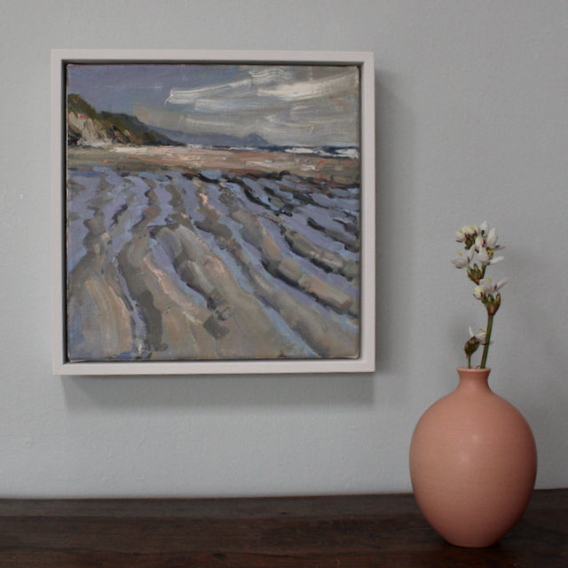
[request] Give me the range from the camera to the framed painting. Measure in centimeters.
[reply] 80.7 cm
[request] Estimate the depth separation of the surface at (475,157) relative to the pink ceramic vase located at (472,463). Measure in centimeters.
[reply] 13.8 cm
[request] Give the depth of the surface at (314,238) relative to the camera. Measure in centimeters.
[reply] 81.2 cm
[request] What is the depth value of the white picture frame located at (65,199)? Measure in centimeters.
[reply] 80.0 cm
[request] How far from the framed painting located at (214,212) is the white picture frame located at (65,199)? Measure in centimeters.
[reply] 14.0 cm
